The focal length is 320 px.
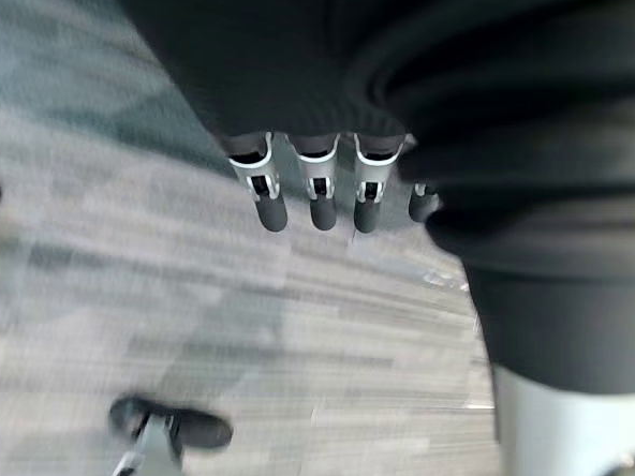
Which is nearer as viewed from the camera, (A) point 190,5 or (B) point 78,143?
(A) point 190,5

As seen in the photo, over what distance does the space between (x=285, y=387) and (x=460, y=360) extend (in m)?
0.52

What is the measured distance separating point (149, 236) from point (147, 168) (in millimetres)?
110

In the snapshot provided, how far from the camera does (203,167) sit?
0.58 m

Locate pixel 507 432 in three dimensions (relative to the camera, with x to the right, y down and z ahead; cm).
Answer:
(4.5, 4.6, 7.3)

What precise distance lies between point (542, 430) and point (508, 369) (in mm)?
13

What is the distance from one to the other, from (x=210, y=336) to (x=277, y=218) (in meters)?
0.48

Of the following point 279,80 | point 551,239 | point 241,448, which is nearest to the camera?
point 551,239

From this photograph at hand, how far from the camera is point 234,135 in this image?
10.5cm

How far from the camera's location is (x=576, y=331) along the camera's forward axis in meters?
0.06

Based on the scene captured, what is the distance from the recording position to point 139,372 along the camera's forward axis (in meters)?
0.55

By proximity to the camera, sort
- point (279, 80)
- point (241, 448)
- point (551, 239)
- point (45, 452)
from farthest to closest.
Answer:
point (241, 448) → point (45, 452) → point (279, 80) → point (551, 239)

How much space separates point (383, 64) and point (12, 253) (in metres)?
0.62

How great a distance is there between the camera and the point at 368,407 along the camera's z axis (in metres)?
0.75

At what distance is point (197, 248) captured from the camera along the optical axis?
1.915ft

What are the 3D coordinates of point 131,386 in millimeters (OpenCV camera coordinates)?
(-305, 245, 547)

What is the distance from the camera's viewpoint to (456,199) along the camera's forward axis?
6.7 centimetres

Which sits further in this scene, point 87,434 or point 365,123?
point 87,434

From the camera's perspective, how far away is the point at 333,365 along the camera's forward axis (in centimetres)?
70.2

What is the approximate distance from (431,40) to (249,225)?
58.2 centimetres

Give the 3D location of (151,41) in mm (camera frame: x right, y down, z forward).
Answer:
(-36, -43, 74)

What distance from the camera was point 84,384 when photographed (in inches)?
20.46
